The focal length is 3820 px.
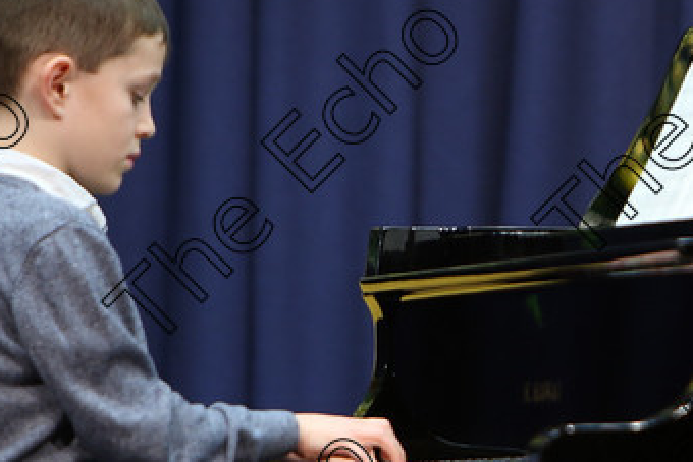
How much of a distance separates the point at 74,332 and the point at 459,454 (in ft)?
2.22

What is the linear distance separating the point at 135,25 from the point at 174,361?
3.23m

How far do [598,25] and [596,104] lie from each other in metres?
0.16

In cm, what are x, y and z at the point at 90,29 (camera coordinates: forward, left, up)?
(428, 29, 23)

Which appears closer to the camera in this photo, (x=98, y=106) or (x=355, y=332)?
(x=98, y=106)

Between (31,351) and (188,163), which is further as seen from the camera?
(188,163)

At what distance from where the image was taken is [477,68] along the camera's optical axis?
25.6ft

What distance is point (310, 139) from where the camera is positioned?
759 cm

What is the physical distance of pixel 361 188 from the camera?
7.67 metres

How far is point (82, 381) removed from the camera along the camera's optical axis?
155 inches

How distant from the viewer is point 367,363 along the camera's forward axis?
7651mm

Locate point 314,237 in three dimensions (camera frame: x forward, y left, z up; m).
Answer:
(7.61, 0.06, -0.01)

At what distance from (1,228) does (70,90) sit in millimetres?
293

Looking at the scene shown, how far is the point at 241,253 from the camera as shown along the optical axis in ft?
24.9

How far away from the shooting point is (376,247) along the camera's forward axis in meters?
4.81

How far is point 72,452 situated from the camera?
4.02 meters

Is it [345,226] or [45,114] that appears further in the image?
[345,226]

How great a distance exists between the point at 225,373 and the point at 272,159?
0.44 metres

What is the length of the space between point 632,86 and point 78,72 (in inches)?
140

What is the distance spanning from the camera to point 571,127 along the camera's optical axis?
7729 millimetres

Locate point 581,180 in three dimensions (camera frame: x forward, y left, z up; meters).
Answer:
(7.58, -0.47, 0.10)
